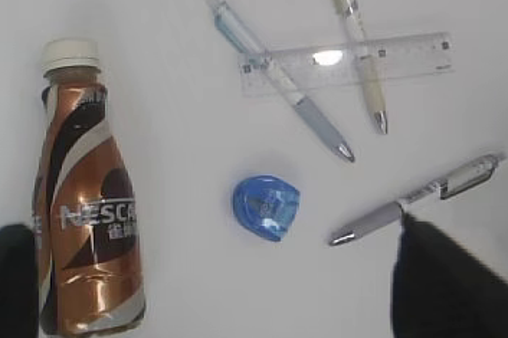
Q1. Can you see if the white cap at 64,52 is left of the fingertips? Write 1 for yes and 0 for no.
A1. 1

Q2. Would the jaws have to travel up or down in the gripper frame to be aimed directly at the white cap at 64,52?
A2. down

